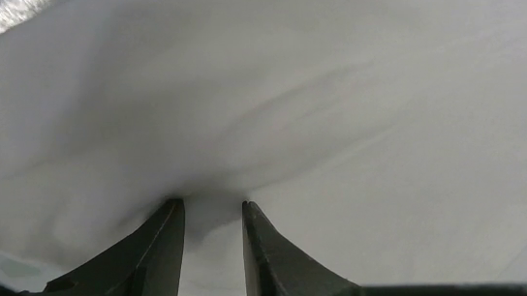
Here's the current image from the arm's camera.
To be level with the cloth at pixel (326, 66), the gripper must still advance 1.1in.
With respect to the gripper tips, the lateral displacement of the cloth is 1.6in right.
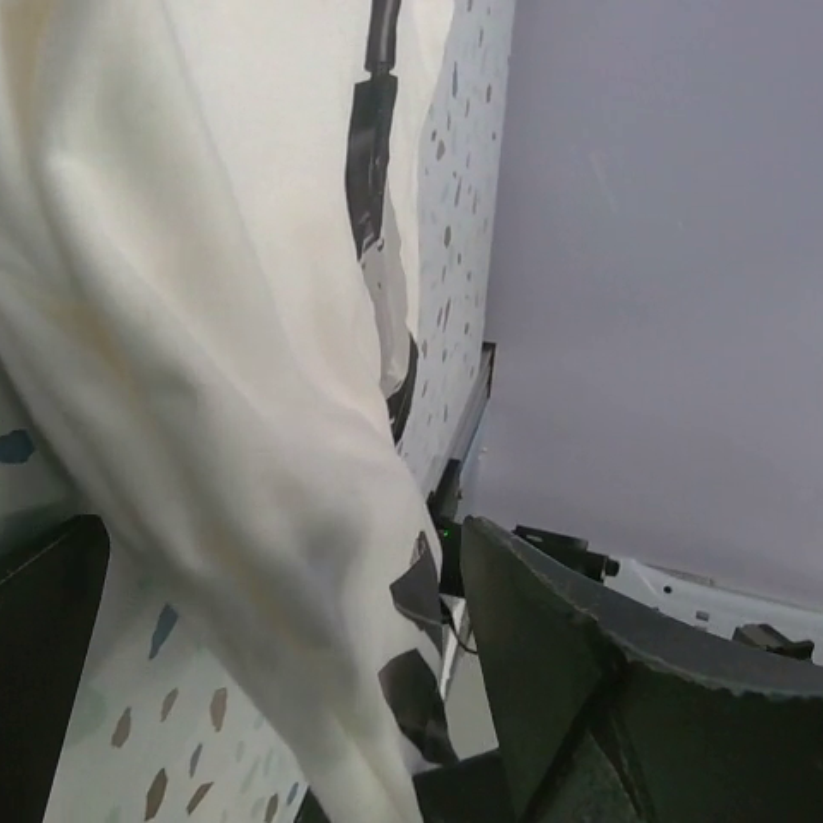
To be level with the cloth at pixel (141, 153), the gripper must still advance 0.6in.
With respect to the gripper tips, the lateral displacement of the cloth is 0.7in left.
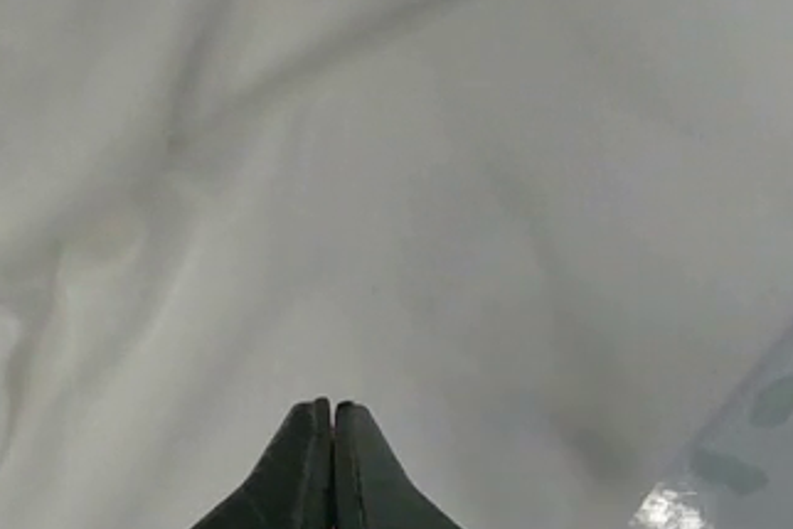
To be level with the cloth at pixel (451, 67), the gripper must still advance 2.4in.
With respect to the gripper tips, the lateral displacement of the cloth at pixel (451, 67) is 0.8in right.
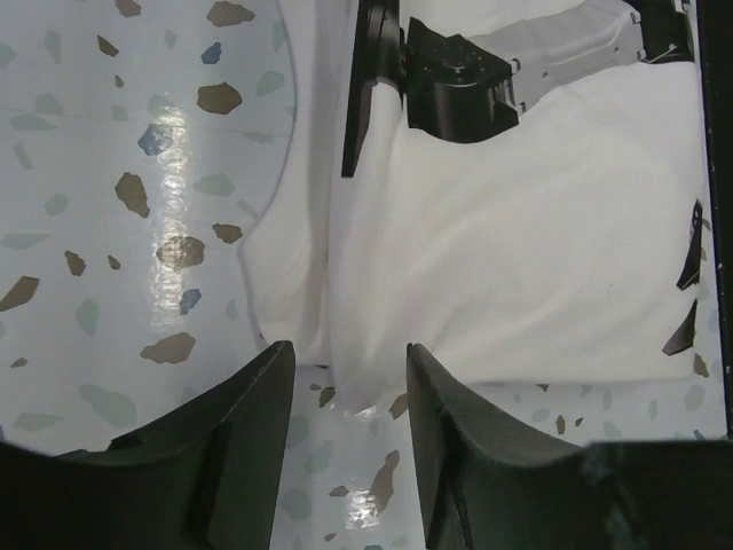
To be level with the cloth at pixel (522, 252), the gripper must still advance 2.3in.
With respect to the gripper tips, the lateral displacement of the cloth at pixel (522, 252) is 2.9in right.
